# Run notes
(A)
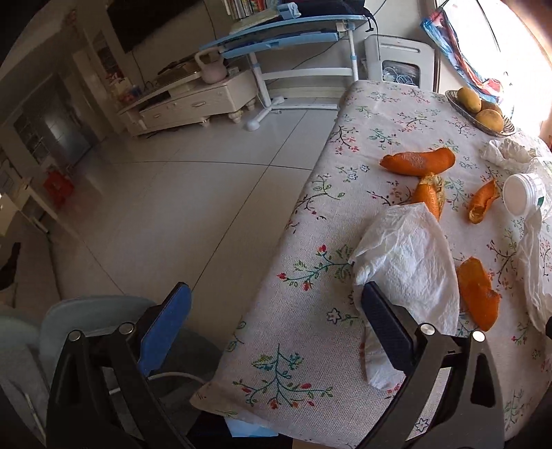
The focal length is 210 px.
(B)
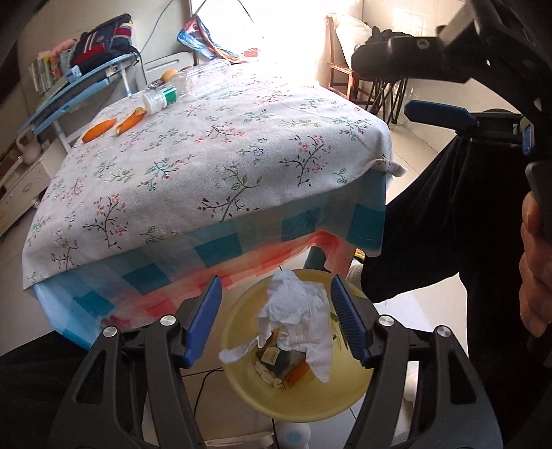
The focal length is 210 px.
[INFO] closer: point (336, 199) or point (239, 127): point (239, 127)
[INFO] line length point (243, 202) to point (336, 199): 133 millimeters
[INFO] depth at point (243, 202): 193 millimeters
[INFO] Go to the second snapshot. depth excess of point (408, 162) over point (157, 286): 643 millimeters
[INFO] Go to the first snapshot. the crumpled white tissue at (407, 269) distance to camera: 102 millimeters
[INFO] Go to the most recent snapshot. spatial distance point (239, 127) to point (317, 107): 106 millimeters
